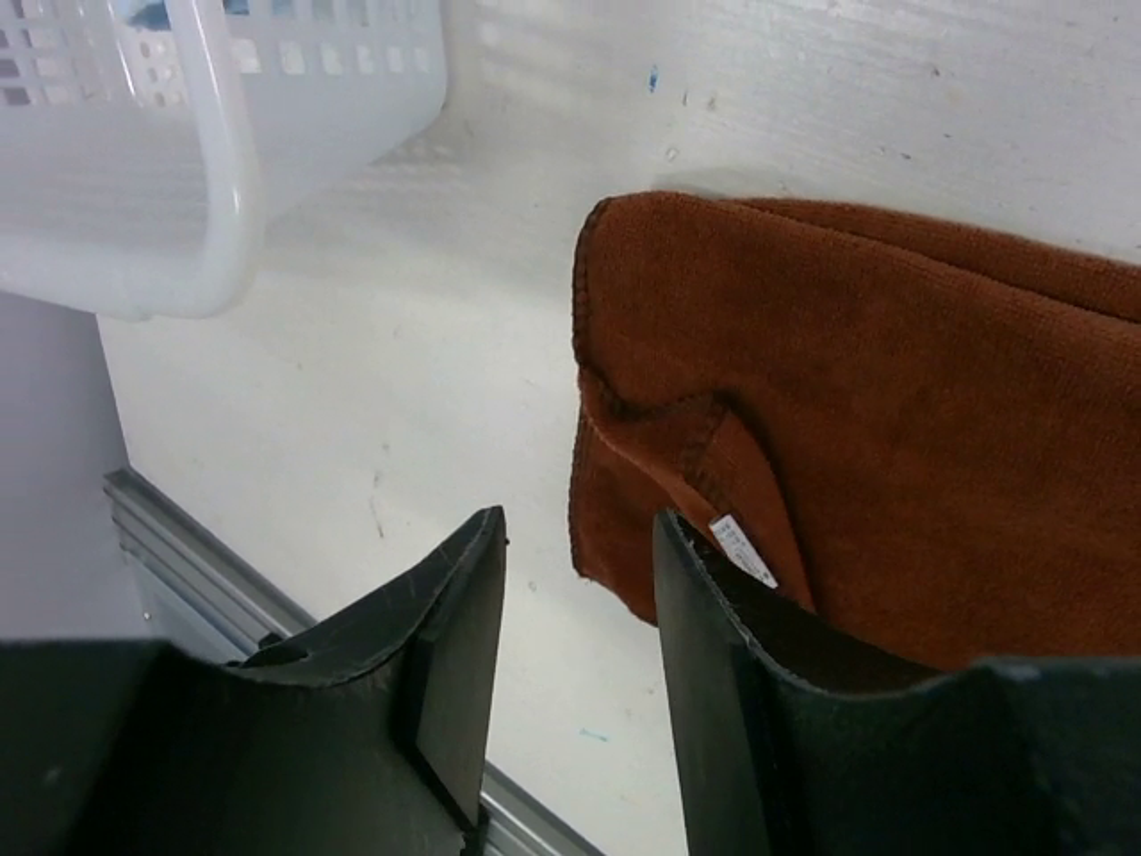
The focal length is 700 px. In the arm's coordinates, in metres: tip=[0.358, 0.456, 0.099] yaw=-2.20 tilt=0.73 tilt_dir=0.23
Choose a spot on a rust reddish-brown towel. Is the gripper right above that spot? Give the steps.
Rust reddish-brown towel: at (901, 393)
Where the gripper would land: (698, 433)
Offset right in the image ≈ 0.046 m
Offset up in the image ≈ 0.016 m
Image right, in the arm's axes = (cos(yaw), sin(yaw)) = (cos(-2.20), sin(-2.20)) = (-0.589, -0.808)
Image up, in the arm's axes = (-sin(yaw), cos(yaw)) = (0.808, -0.589)
Move = offset right × image right + offset up × image up = 0.046 × (-0.589, -0.808) + 0.016 × (0.808, -0.589) = (-0.014, -0.047) m
New position = tip + move = (0.358, 0.456) + (-0.014, -0.047) = (0.344, 0.409) m
Distance to move = √((-0.014)² + (-0.047)²) = 0.049 m
Lined up (within 0.02 m)? 0.049 ≥ 0.02, so no
